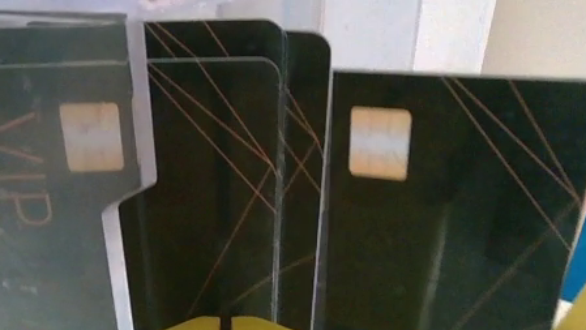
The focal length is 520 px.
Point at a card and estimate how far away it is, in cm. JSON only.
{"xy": [458, 174], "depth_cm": 7.7}
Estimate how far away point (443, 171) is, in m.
0.08
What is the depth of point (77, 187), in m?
0.08
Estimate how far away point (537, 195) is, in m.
0.07
